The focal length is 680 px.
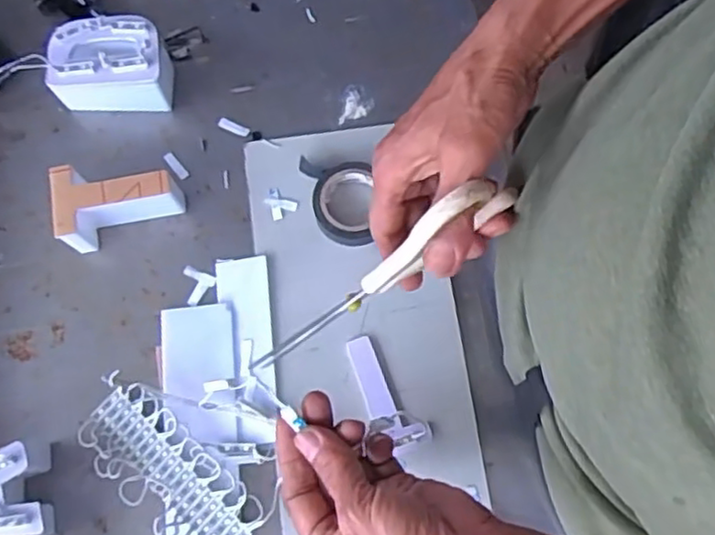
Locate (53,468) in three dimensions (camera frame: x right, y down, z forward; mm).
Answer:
(-209, 138, 466)

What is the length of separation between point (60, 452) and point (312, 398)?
202 millimetres

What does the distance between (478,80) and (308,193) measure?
198 millimetres

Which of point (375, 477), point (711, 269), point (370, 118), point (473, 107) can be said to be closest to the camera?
point (711, 269)

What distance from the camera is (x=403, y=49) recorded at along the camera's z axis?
0.554m

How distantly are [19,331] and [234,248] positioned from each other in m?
0.165

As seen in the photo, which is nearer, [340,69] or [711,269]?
[711,269]

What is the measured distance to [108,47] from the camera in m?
0.502

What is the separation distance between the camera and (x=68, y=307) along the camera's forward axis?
1.626ft

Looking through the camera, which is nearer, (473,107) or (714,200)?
(714,200)

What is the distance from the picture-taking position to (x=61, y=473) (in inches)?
18.35

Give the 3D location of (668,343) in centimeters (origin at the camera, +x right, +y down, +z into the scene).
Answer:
(11.8, 2.9, 25.6)

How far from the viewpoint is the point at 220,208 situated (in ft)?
1.677

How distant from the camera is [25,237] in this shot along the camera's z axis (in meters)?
0.512

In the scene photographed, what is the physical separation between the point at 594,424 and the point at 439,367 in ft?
0.589

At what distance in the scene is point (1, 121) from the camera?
53.6 cm

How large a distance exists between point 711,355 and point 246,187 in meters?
0.356

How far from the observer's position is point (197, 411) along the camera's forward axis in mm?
455

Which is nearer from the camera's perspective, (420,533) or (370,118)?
(420,533)

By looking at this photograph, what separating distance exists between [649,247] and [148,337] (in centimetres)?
35.5

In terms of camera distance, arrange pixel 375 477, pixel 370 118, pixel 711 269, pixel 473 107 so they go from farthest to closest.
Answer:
pixel 370 118
pixel 375 477
pixel 473 107
pixel 711 269

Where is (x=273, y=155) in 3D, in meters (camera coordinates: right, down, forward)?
(-0.064, -0.086, 0.520)

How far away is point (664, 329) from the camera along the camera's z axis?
25.6 cm
